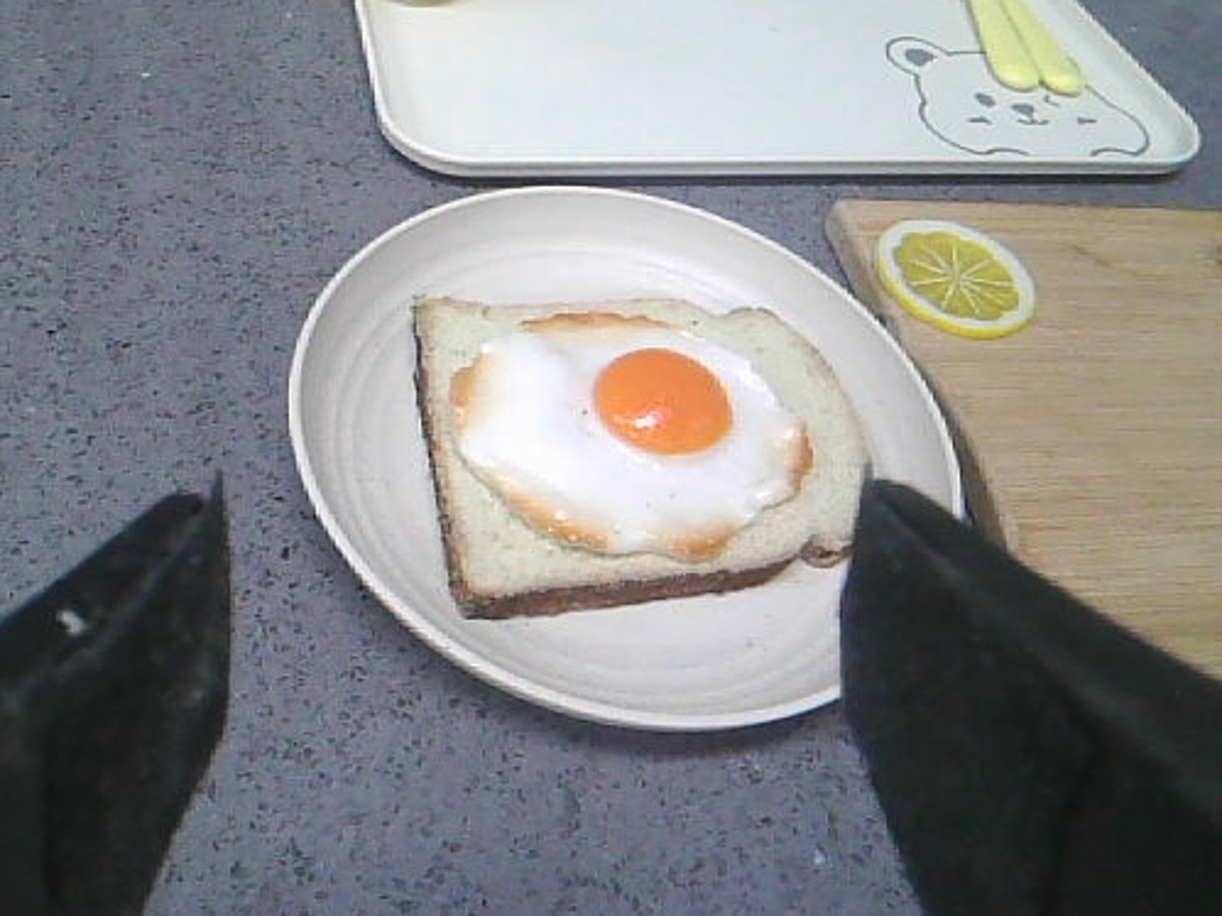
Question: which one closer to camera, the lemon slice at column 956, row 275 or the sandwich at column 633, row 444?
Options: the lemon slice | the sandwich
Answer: the sandwich

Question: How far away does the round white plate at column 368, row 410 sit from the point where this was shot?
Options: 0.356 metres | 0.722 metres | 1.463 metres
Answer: 0.356 metres

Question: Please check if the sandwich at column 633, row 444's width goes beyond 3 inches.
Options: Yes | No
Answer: Yes

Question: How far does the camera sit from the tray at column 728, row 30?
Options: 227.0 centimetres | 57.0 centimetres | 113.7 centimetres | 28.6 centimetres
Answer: 57.0 centimetres

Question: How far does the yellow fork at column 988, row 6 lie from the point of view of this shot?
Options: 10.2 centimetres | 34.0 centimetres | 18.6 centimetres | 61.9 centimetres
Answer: 61.9 centimetres

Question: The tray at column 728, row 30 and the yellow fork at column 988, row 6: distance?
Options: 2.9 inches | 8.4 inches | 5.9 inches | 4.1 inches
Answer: 5.9 inches

